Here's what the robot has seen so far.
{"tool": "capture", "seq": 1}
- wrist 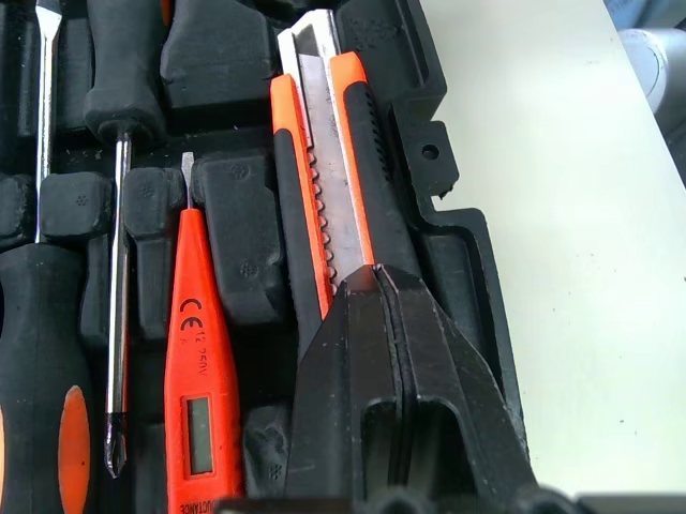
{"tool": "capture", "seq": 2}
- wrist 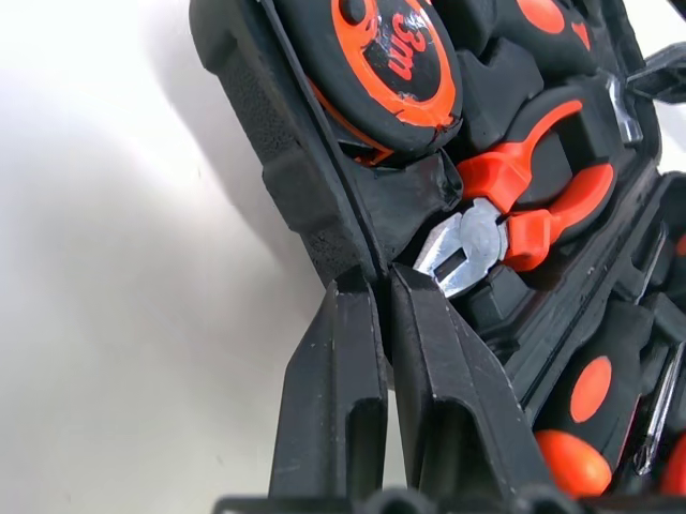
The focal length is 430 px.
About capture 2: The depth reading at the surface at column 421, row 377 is 6.4 centimeters.
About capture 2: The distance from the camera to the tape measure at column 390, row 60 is 10.2 centimeters.
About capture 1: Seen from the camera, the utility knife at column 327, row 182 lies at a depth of 11.4 centimeters.
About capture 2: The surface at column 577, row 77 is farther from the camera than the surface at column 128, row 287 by 5.6 centimeters.
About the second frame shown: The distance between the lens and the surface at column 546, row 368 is 12.1 centimeters.
